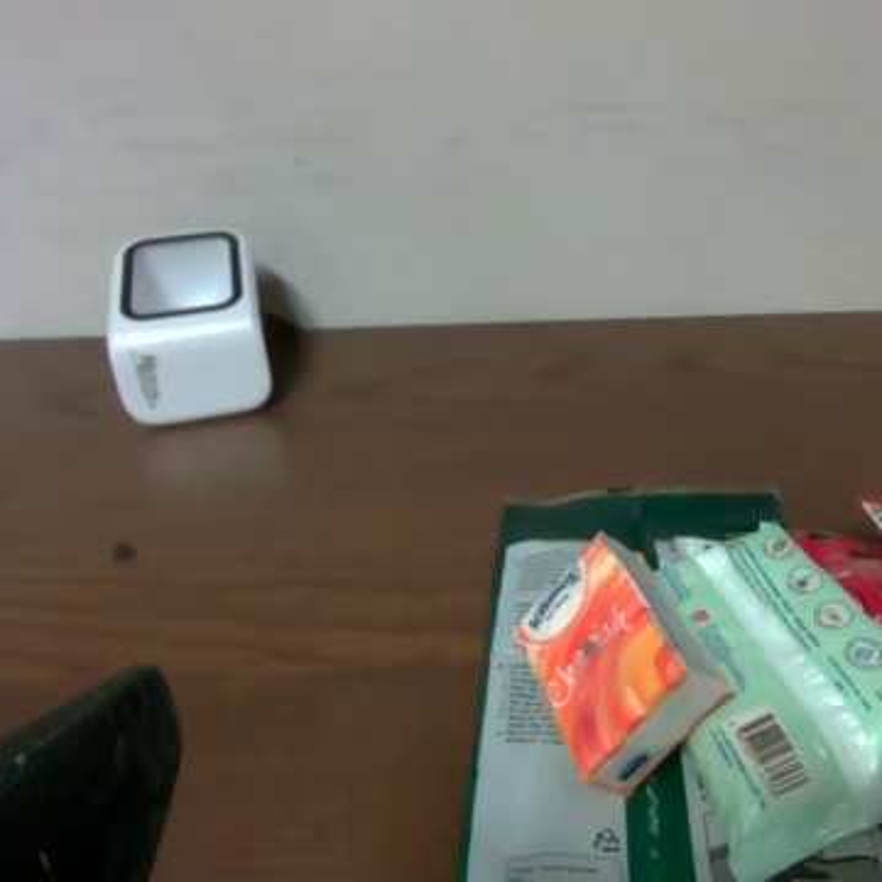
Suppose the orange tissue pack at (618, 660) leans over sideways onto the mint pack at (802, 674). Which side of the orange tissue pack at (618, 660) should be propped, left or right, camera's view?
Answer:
right
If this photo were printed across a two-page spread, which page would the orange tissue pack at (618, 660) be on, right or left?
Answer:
right
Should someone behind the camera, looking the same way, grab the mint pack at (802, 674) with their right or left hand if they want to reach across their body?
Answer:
left
